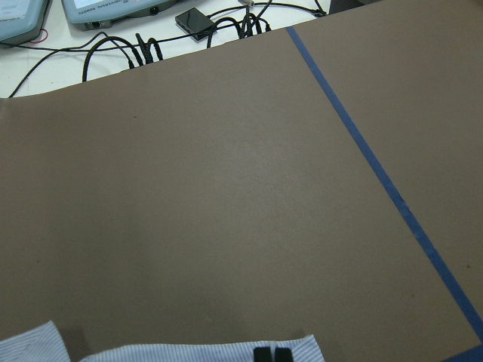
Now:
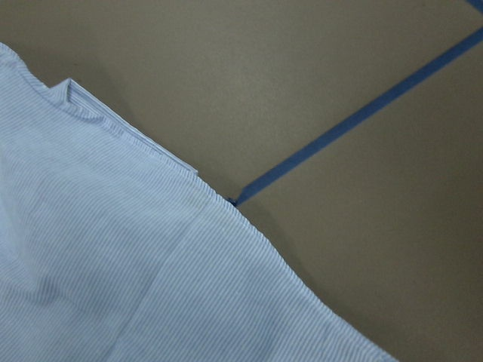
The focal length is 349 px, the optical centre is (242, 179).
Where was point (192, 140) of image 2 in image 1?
out of view
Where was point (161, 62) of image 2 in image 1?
[125, 269]
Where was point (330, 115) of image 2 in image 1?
out of view
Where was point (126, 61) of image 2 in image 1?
[91, 255]
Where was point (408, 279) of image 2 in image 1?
out of view
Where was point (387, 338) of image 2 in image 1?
out of view
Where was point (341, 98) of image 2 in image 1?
out of view
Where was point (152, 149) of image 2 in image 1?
out of view
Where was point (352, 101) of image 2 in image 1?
out of view
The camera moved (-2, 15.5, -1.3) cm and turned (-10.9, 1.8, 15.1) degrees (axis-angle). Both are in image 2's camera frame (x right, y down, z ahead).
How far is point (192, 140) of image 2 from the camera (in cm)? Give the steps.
Same point in image 1: out of view, so can't triangulate
Depth by eye: about 29.3 cm
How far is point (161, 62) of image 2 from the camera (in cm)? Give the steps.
Same point in image 1: (125, 269)
Lens distortion: small
Corrected for the turn = (125, 269) rotated by (10.9, -1.8, -15.1) degrees = (136, 230)
Parallax in y = 230 - 62 = 168 px
Pixels from centre = 230 - 179 = 51 px
Depth = (focal length * move down - pixels from centre * move ahead) / parallax = (349 * 15.5 - 51 * (-1.3)) / 168 = (5409.5 - (-66.3)) / 168 = 5475.8 / 168 = 32.6 cm
